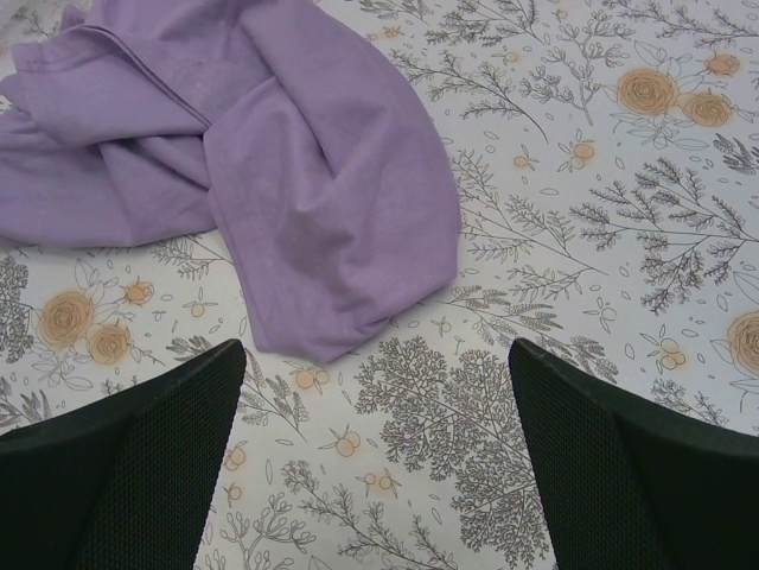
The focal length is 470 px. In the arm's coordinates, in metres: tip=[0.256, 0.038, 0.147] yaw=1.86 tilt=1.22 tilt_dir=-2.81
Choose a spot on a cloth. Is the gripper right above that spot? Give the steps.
Cloth: pixel (167, 119)
Spot straight below the gripper: (403, 399)
Gap right in the picture: about -0.149 m
Gap up in the picture: about 0.176 m
Picture right, in the arm's axes = (cos(yaw), sin(yaw)) = (cos(1.86), sin(1.86)) = (-0.285, 0.958)
Picture up, in the arm's axes = (-sin(yaw), cos(yaw)) = (-0.958, -0.285)
Move = gap right * picture right + gap up * picture up = -0.149 * (-0.285, 0.958) + 0.176 * (-0.958, -0.285) = (-0.126, -0.193) m
Goal = tip + move = (0.256, 0.038) + (-0.126, -0.193) = (0.130, -0.155) m
Length of the move = sqrt((-0.126)^2 + (-0.193)^2) = 0.230 m
Lined up (within 0.02 m)? 0.230 >= 0.02, so no
